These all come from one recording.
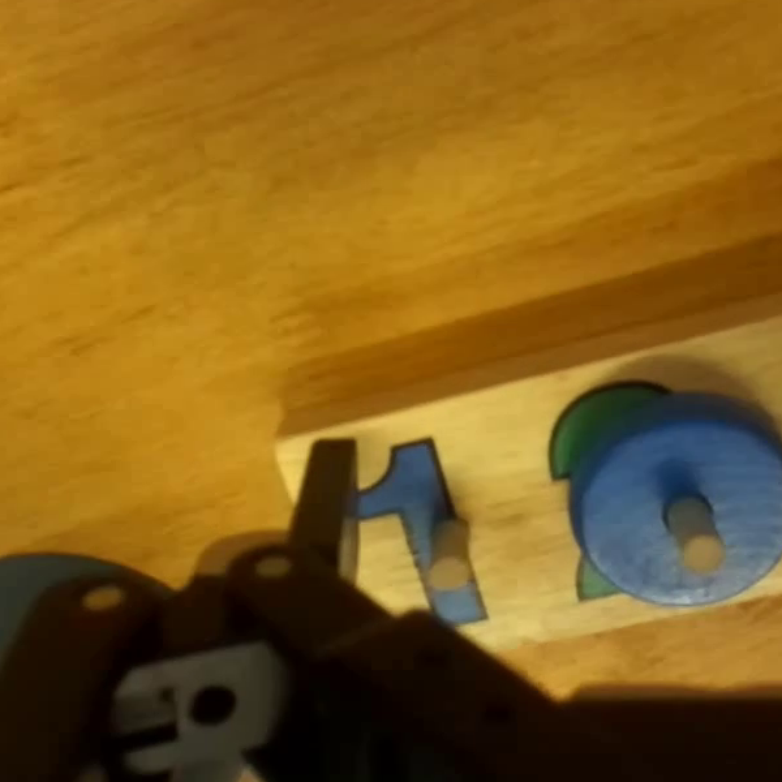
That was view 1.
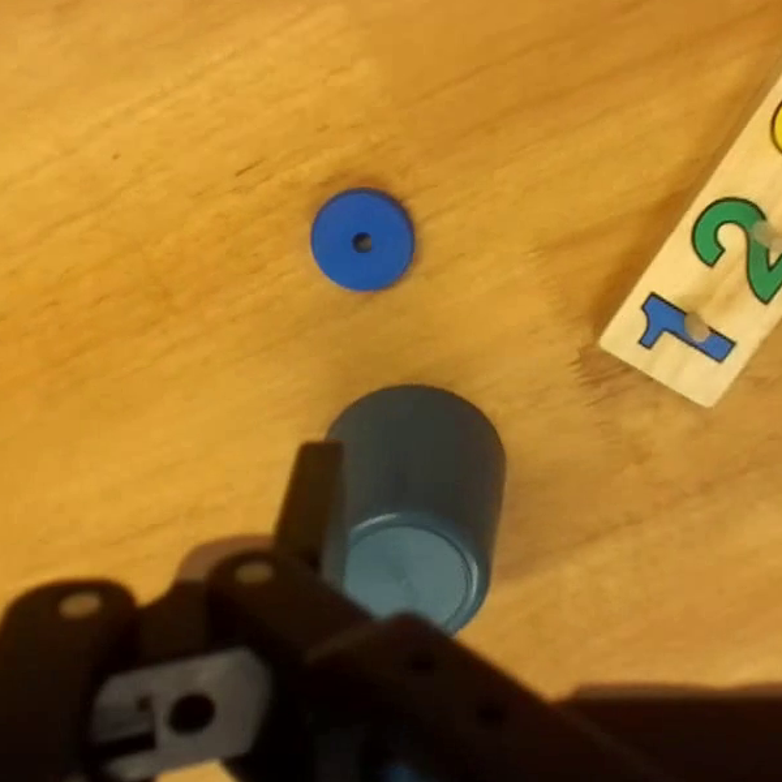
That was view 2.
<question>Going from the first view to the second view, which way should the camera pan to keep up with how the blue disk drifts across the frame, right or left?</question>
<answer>left</answer>
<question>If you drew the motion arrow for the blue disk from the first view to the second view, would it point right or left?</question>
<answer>left</answer>
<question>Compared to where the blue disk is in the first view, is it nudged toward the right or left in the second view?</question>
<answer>left</answer>
